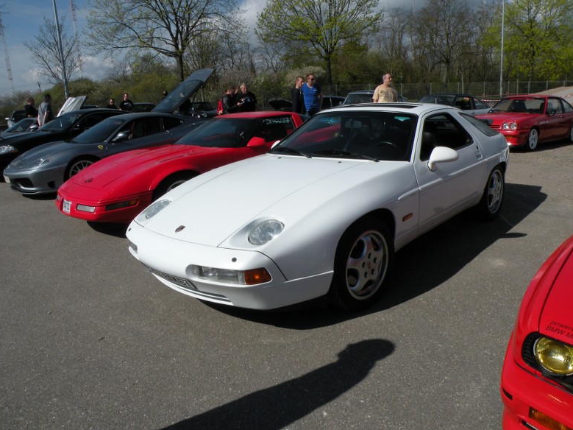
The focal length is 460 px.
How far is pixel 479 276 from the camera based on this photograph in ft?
12.2

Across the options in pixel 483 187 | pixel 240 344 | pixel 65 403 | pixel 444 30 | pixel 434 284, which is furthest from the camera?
pixel 444 30

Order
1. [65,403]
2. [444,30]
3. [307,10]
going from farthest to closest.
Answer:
1. [444,30]
2. [307,10]
3. [65,403]

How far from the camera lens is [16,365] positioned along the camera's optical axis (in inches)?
110

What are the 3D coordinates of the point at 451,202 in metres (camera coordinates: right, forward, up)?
(1.48, 4.08, 0.11)

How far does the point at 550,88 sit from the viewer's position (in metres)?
43.2

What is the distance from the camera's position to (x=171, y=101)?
29.0ft

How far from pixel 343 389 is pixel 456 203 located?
2405 mm

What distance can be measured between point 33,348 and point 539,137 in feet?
34.7

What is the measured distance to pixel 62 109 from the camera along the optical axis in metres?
12.3

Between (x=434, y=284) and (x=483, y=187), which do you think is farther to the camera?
(x=483, y=187)

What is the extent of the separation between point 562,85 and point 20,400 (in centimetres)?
5186

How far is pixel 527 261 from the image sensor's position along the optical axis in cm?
399

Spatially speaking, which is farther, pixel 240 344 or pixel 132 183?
pixel 132 183

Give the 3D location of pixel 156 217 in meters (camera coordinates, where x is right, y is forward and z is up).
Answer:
(-0.99, 3.45, -0.02)

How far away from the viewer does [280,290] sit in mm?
2741

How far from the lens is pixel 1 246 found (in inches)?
201

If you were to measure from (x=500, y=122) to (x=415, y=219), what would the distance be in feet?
25.1

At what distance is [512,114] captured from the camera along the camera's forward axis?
10.3 m

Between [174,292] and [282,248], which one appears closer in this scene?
[282,248]

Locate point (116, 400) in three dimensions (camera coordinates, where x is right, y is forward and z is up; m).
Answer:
(-0.90, 2.42, -0.99)

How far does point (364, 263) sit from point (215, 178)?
59.5 inches

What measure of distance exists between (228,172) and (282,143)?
0.80 m
